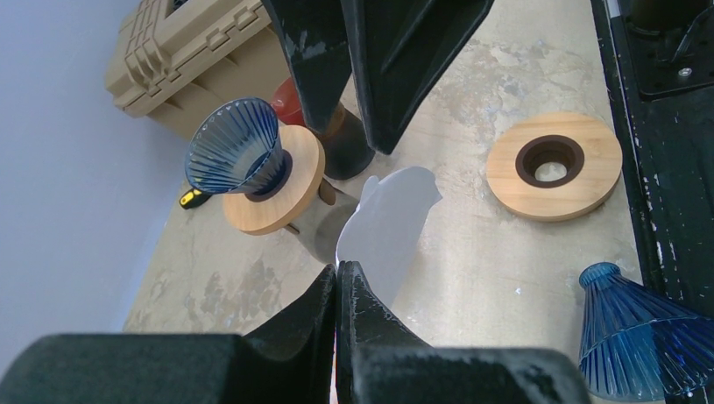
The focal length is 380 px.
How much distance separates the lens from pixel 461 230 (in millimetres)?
401

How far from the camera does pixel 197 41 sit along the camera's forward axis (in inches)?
20.30

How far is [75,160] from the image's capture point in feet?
1.983

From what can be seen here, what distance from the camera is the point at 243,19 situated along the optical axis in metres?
0.497

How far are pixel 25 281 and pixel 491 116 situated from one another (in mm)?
674

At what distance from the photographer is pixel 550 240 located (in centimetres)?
35.1

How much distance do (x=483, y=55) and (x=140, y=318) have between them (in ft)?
2.129

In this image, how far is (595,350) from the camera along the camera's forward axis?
260 mm

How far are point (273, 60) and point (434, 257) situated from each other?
385mm

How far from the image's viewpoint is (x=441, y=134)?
0.477 metres

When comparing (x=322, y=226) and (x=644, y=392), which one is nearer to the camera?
(x=644, y=392)

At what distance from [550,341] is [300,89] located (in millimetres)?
284

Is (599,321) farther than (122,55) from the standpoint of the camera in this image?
No

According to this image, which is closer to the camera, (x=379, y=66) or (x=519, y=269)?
(x=379, y=66)

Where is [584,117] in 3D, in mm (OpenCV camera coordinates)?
(224, -83, 364)

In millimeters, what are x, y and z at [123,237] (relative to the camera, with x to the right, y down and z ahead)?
(-404, 61, 654)

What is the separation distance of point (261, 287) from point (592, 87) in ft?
1.519

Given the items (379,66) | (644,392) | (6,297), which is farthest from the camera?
(6,297)

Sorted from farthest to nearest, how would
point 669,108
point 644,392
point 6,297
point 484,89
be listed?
point 6,297 > point 484,89 > point 669,108 > point 644,392

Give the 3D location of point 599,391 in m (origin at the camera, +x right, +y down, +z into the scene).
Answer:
(0.170, 0.133, 0.256)

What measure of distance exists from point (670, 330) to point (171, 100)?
0.647 metres

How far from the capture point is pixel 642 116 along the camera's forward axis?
360mm

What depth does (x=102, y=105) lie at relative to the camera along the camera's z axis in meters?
0.647
